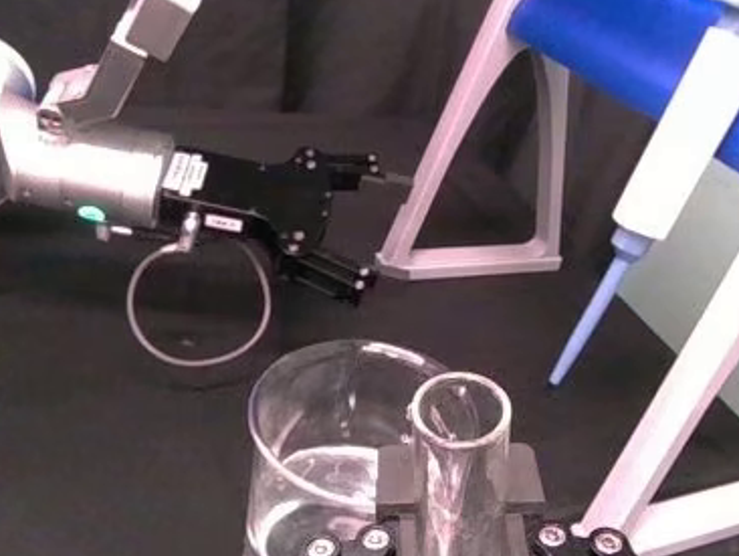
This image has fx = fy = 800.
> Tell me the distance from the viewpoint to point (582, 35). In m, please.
0.482 m
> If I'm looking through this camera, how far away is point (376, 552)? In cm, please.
13.7 cm
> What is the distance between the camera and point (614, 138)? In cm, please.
101.8 cm
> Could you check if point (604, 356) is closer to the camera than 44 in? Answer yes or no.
yes
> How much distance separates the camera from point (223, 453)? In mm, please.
459 mm
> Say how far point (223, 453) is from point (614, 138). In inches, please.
29.3 in
